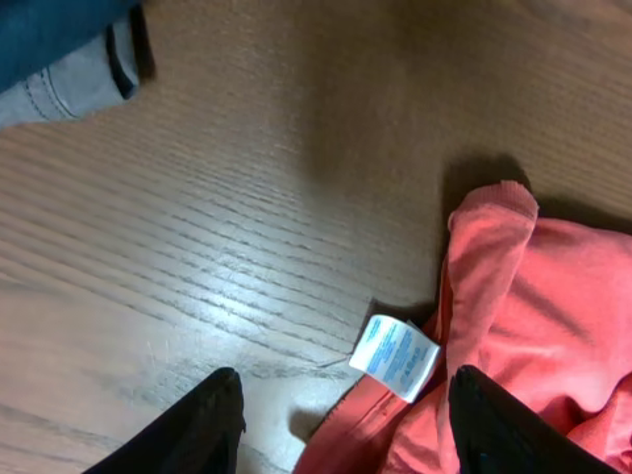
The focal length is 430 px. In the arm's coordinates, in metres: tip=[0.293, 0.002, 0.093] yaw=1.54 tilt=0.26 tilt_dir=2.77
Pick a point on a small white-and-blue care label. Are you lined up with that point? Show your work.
Small white-and-blue care label: at (393, 356)
Spot straight below the gripper: (325, 263)
Offset right in the picture ≈ 0.032 m
Offset up in the picture ≈ -0.043 m
Picture right, in the arm's axes = (cos(yaw), sin(yaw)) = (cos(1.54), sin(1.54)) = (0.031, 1.000)
Picture up, in the arm's axes = (-sin(yaw), cos(yaw)) = (-1.000, 0.031)
Move = offset right * picture right + offset up * picture up = 0.032 * (0.031, 1.000) + (-0.043) * (-1.000, 0.031) = (0.044, 0.031) m
Goal = tip + move = (0.293, 0.002) + (0.044, 0.031) = (0.337, 0.033) m
Distance to move = sqrt(0.044^2 + 0.031^2) = 0.054 m
Lined up (within 0.02 m)? 0.054 >= 0.02, so no
